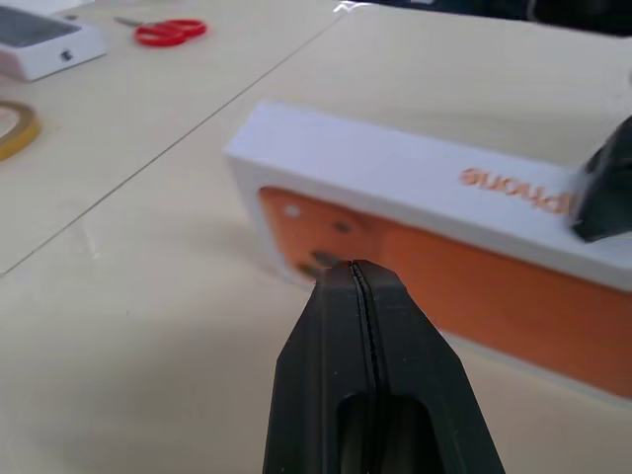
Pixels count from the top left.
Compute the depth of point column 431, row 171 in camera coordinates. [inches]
4.6 inches
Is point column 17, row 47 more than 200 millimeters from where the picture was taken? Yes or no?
yes
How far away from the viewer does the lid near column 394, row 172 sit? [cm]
11.9 centimeters
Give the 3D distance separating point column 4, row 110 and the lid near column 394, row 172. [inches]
15.0 inches
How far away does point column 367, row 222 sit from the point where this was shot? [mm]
127 millimeters
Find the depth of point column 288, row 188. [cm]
13.2 centimeters
